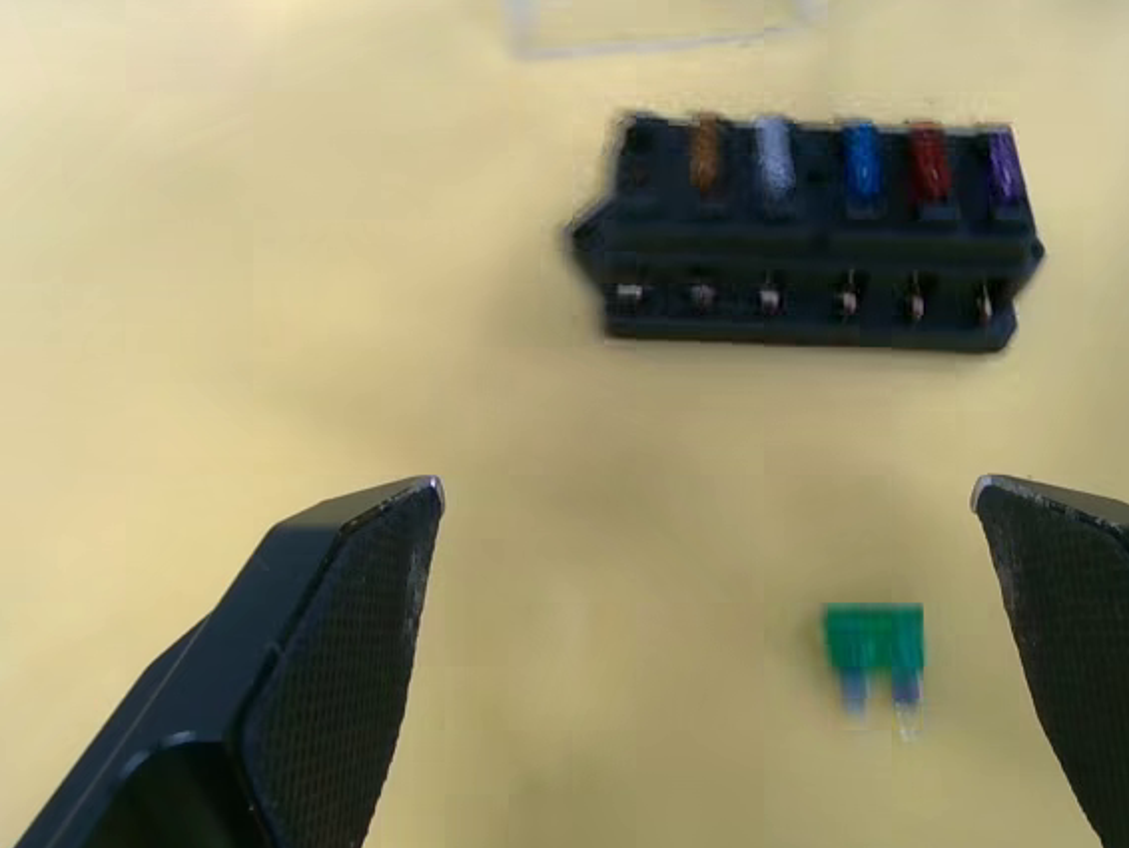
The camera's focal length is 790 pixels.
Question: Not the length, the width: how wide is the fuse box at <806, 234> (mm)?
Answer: 48 mm.

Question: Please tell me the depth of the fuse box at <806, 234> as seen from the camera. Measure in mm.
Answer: 160 mm.

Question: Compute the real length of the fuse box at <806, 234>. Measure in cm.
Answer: 10.3 cm.

